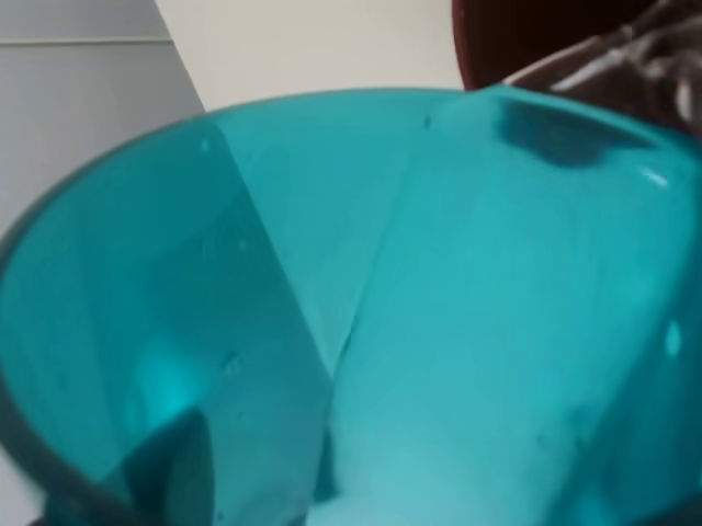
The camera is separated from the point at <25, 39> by 468 mm.
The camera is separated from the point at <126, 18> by 512 mm.
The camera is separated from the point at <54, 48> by 476 mm.
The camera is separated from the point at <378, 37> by 304 mm.
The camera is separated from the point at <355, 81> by 324 mm.
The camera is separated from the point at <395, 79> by 301 mm.
